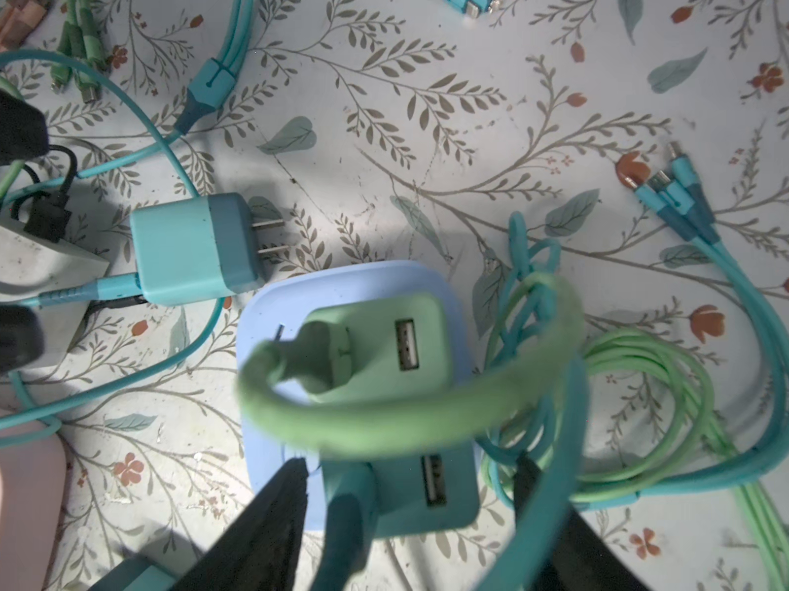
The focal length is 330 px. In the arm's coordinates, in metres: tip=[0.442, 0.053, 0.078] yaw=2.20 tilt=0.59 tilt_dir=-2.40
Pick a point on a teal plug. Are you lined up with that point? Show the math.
Teal plug: pixel (415, 494)
Where the gripper would land: (406, 477)
Error right in the image ≈ 0.003 m
Error up in the image ≈ 0.000 m
Image right, in the arm's axes = (cos(yaw), sin(yaw)) = (cos(2.20), sin(2.20)) = (-0.589, 0.808)
Image up, in the arm's axes = (-sin(yaw), cos(yaw)) = (-0.808, -0.589)
Move = error right * image right + error up * image up = 0.003 * (-0.589, 0.808) + 0.000 * (-0.808, -0.589) = (-0.002, 0.002) m
Goal = tip + move = (0.442, 0.053) + (-0.002, 0.002) = (0.440, 0.055) m
Length of the move = sqrt((-0.002)^2 + 0.002^2) = 0.003 m
Lined up (within 0.02 m)? 0.003 < 0.02, so yes
